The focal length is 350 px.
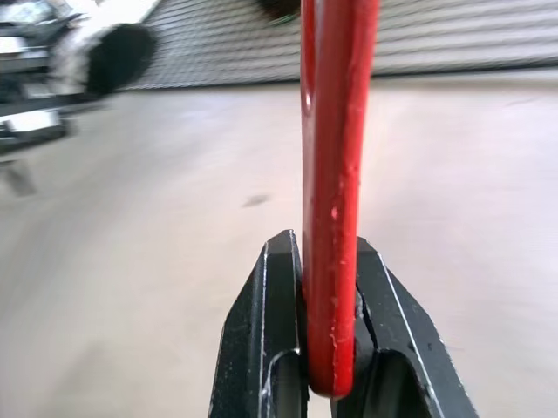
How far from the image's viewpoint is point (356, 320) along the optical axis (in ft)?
0.209

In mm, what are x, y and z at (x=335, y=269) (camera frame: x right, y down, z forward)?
(9, 10, 55)

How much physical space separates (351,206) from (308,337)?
24 millimetres

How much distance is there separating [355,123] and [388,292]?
0.037 m

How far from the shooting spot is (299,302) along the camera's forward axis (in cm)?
6.7

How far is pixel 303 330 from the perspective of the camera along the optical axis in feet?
0.205

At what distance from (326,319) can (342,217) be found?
0.68 inches

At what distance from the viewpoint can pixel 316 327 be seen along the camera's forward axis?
0.057 m

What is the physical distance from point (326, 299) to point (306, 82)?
0.116 feet

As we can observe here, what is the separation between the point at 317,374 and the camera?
59 millimetres

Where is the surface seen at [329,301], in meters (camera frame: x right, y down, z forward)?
(0.009, 0.015, 0.056)

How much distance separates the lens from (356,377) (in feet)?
0.196

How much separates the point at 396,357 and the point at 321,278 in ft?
0.065

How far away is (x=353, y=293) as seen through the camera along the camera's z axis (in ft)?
0.186

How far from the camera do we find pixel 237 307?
0.068 meters

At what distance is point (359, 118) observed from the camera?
0.052 m

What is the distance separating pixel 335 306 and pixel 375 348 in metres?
0.012

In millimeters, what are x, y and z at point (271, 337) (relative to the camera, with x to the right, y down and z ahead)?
(-1, 23, 60)
